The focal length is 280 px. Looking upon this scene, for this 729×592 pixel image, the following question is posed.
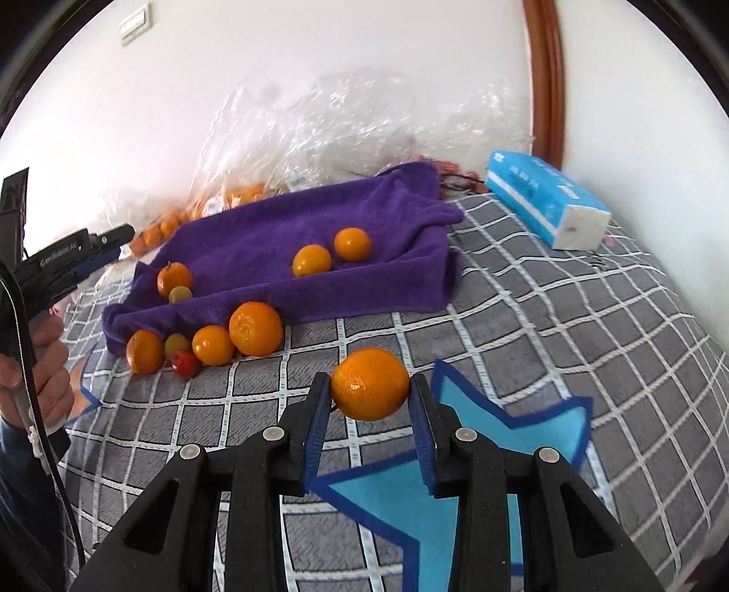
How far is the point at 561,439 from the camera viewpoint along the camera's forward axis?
115mm

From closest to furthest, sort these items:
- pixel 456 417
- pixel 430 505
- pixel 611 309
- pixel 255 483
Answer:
pixel 255 483, pixel 456 417, pixel 430 505, pixel 611 309

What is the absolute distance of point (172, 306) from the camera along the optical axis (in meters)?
0.199

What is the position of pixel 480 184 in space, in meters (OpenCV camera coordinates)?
(0.166, -0.188, 0.367)

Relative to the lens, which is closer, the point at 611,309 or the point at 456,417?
the point at 456,417

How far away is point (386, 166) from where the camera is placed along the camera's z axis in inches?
14.26

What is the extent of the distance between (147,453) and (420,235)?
10.92 inches

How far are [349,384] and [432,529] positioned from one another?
0.273 ft

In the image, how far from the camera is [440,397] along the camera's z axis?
155mm

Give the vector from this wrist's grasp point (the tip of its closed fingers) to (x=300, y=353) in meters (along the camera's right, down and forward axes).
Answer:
(-0.051, -0.006, 0.066)

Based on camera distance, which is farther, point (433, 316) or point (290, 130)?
point (290, 130)

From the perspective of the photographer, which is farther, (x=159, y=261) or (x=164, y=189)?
(x=164, y=189)

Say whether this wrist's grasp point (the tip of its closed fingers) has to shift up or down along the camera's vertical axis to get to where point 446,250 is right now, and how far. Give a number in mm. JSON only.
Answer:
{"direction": "up", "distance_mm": 82}

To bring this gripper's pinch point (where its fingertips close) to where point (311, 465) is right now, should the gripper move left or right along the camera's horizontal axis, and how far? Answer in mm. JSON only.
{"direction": "left", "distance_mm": 18}

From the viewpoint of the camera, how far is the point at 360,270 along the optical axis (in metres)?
0.197

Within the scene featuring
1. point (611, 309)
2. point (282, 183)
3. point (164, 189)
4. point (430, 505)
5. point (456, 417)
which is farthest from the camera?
point (164, 189)

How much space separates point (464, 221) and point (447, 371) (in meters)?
0.198

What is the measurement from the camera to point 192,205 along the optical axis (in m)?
0.408

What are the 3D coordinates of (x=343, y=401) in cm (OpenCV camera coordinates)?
(-1.1, 3.7, 11.0)

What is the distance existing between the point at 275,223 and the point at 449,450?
0.347 meters

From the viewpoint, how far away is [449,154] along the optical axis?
39.0cm

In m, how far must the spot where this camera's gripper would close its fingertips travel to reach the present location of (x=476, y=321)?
0.099

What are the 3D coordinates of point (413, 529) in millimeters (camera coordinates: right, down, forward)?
(20, 103, 101)

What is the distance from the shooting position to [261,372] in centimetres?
18.3

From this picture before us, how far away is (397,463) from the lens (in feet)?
0.421

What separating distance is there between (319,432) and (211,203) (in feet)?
1.511

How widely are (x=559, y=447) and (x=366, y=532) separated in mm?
110
